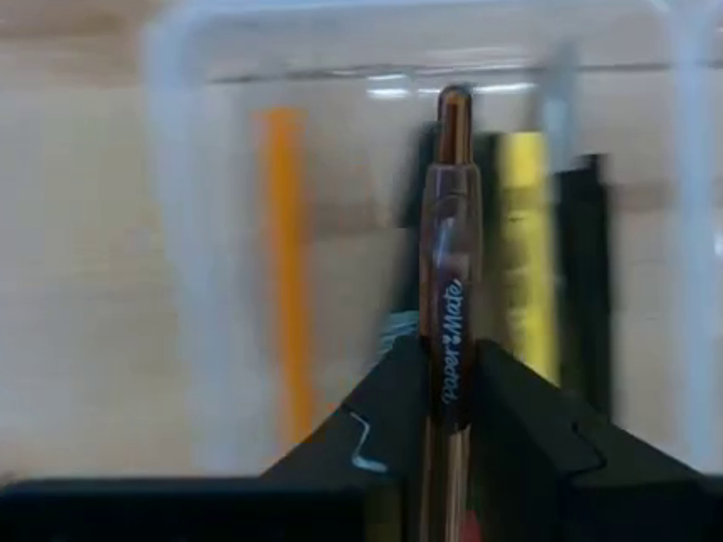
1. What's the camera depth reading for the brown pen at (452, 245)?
3.6 inches
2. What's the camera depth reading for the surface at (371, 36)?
6.1 inches
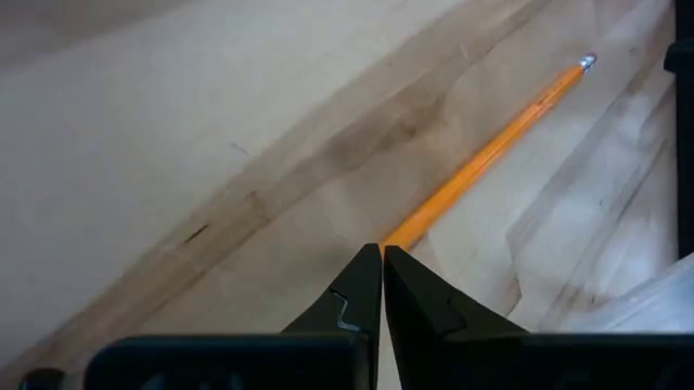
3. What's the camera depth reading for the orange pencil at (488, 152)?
6.4 inches
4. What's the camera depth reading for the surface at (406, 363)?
3.1 inches
